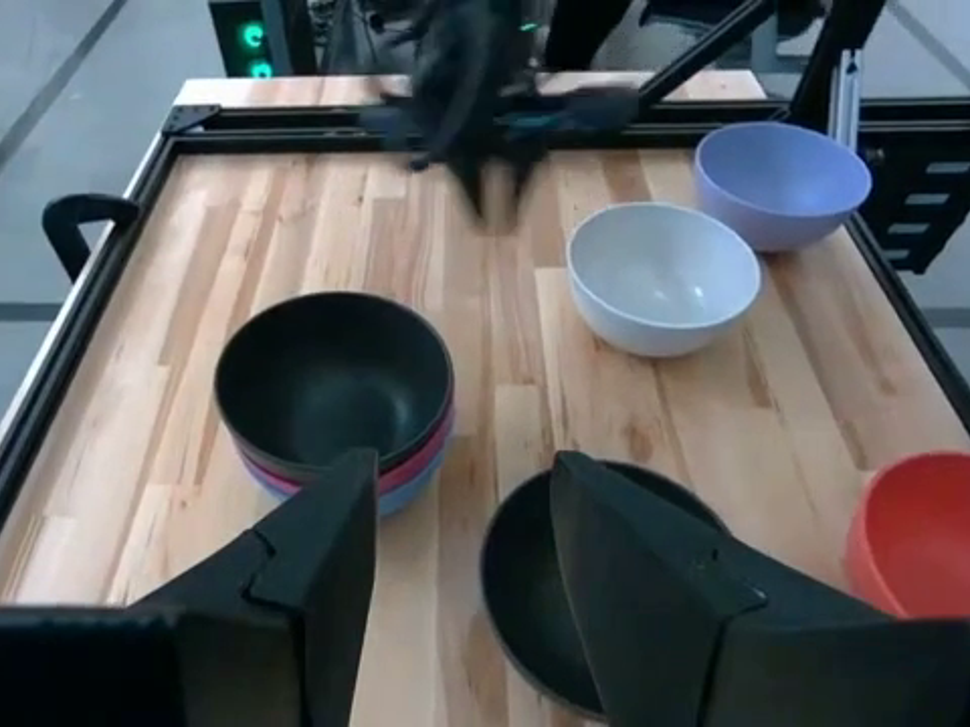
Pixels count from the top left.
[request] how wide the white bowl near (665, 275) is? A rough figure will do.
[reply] 15 centimeters.
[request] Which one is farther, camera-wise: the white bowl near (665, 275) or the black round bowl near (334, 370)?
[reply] The white bowl.
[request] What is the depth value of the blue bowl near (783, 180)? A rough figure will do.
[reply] 65 centimeters.
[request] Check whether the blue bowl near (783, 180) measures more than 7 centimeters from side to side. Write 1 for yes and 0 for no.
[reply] 1
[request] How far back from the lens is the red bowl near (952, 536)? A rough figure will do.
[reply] 41 centimeters.
